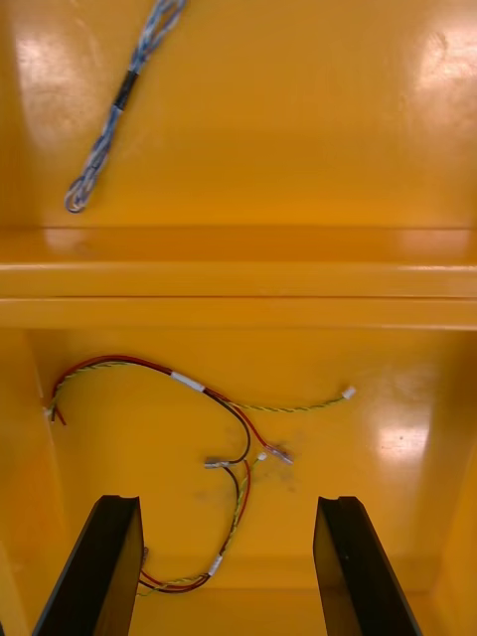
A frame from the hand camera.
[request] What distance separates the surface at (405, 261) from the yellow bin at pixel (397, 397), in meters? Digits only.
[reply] 0.129
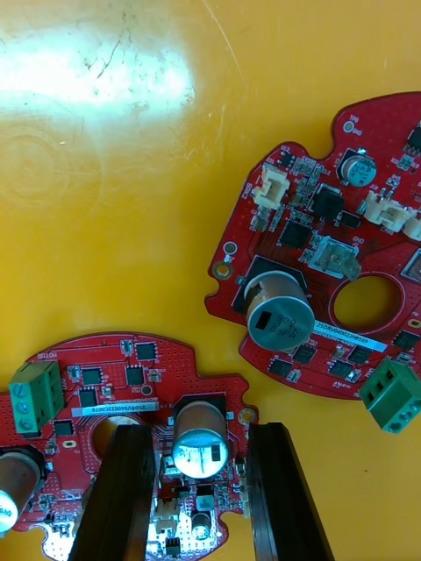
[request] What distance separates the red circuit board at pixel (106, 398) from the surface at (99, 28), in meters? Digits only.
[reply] 0.104
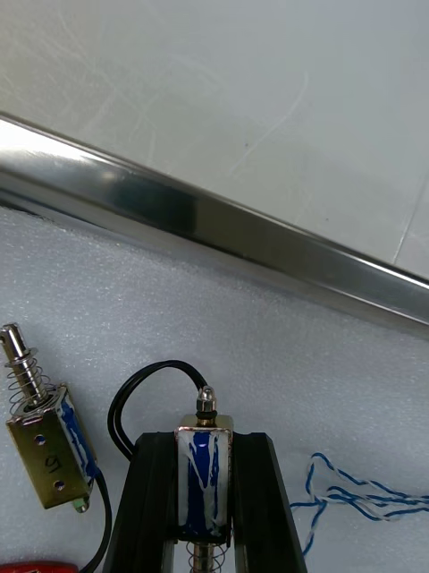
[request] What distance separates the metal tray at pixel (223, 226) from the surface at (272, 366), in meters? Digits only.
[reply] 0.061
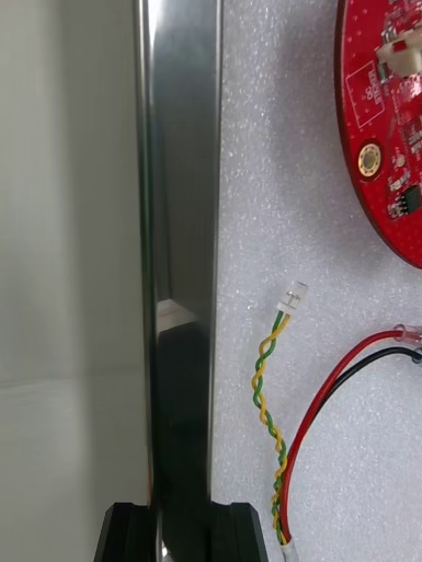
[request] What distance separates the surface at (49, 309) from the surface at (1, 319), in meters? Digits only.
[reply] 0.012
